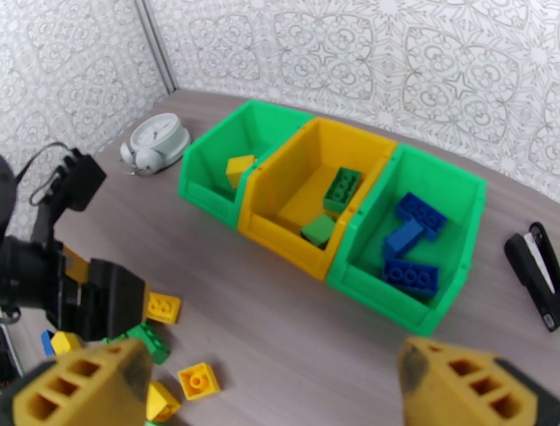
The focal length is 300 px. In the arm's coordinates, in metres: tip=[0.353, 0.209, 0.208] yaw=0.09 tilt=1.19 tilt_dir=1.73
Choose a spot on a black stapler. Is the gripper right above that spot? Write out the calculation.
Black stapler: at (520, 246)
Where the gripper would land: (316, 398)
Gap right in the image ≈ 0.271 m
Gap up in the image ≈ 0.118 m
Image right, in the arm's axes = (cos(yaw), sin(yaw)) = (cos(0.09), sin(0.09)) = (0.996, 0.090)
Image up, in the arm's axes = (-sin(yaw), cos(yaw)) = (-0.090, 0.996)
Move = gap right · image right + gap up · image up = 0.271 · (0.996, 0.090) + 0.118 · (-0.090, 0.996) = (0.259, 0.142) m
Target = tip + move = (0.353, 0.209) + (0.259, 0.142) = (0.612, 0.351) m
Distance to move = √(0.259² + 0.142²) = 0.295 m
Lined up (within 0.02 m)? 0.295 ≥ 0.02, so no
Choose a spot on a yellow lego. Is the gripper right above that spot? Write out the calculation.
Yellow lego: at (197, 379)
Where the gripper would land: (316, 398)
Gap right in the image ≈ -0.117 m
Gap up in the image ≈ 0.018 m
Image right, in the arm's axes = (cos(yaw), sin(yaw)) = (cos(0.09), sin(0.09)) = (0.996, 0.090)
Image up, in the arm's axes = (-sin(yaw), cos(yaw)) = (-0.090, 0.996)
Move = gap right · image right + gap up · image up = -0.117 · (0.996, 0.090) + 0.018 · (-0.090, 0.996) = (-0.118, 0.007) m
Target = tip + move = (0.353, 0.209) + (-0.118, 0.007) = (0.235, 0.216) m
Distance to move = √((-0.118)² + 0.007²) = 0.118 m
Lined up (within 0.02 m)? 0.118 ≥ 0.02, so no
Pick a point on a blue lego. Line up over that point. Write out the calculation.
Blue lego: at (411, 207)
Where the gripper would land: (316, 398)
Gap right in the image ≈ 0.133 m
Gap up in the image ≈ 0.203 m
Image right, in the arm's axes = (cos(yaw), sin(yaw)) = (cos(0.09), sin(0.09)) = (0.996, 0.090)
Image up, in the arm's axes = (-sin(yaw), cos(yaw)) = (-0.090, 0.996)
Move = gap right · image right + gap up · image up = 0.133 · (0.996, 0.090) + 0.203 · (-0.090, 0.996) = (0.114, 0.214) m
Target = tip + move = (0.353, 0.209) + (0.114, 0.214) = (0.467, 0.423) m
Distance to move = √(0.114² + 0.214²) = 0.242 m
Lined up before moving (within 0.02 m)? 0.242 ≥ 0.02, so no
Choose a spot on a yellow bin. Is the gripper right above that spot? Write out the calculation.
Yellow bin: at (286, 188)
Where the gripper would land: (316, 398)
Gap right in the image ≈ -0.021 m
Gap up in the image ≈ 0.249 m
Image right, in the arm's axes = (cos(yaw), sin(yaw)) = (cos(0.09), sin(0.09)) = (0.996, 0.090)
Image up, in the arm's axes = (-sin(yaw), cos(yaw)) = (-0.090, 0.996)
Move = gap right · image right + gap up · image up = -0.021 · (0.996, 0.090) + 0.249 · (-0.090, 0.996) = (-0.043, 0.246) m
Target = tip + move = (0.353, 0.209) + (-0.043, 0.246) = (0.310, 0.455) m
Distance to move = √((-0.043)² + 0.246²) = 0.250 m
Lined up (within 0.02 m)? 0.250 ≥ 0.02, so no
